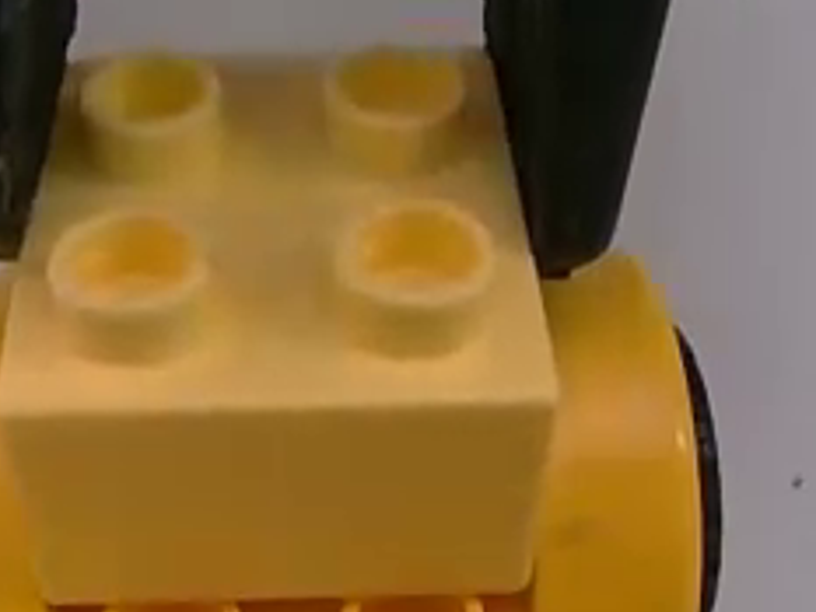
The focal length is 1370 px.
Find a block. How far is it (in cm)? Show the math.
Location: (274, 386)
Edge pixels: (3, 332), (546, 320)
Span in pixels = √((546 - 3)² + (332 - 320)²) = 543 px
Physical span ≈ 3.2 cm
Depth = focal length × physical span / span in pixels = 1370 × 3.2 / 543 = 8.1 cm
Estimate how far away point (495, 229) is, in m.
0.09
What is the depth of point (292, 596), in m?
0.09
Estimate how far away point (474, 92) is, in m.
0.10
